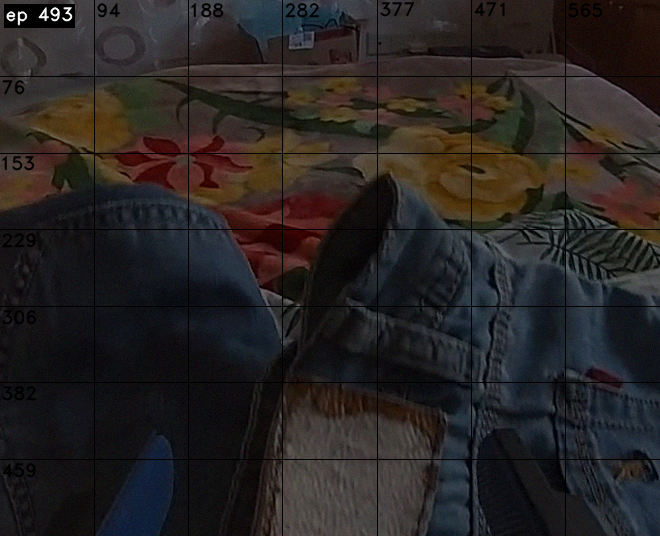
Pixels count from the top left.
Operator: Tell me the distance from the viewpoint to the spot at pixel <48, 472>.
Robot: About 18.0 cm.
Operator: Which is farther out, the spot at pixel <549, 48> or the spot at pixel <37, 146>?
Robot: The spot at pixel <549, 48> is the farther one.
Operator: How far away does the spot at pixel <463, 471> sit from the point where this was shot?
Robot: Roughly 17.2 cm from the viewpoint.
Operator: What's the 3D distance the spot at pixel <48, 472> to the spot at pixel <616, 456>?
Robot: They're about 20.2 cm apart.
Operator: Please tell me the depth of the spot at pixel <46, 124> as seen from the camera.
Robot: Estimated at 95.7 cm.
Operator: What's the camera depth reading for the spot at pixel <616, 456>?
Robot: Maybe 18.7 cm.
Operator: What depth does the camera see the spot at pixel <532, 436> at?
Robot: It's roughly 18.8 cm from the lens.
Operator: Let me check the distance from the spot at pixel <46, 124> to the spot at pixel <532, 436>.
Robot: 101.5 cm
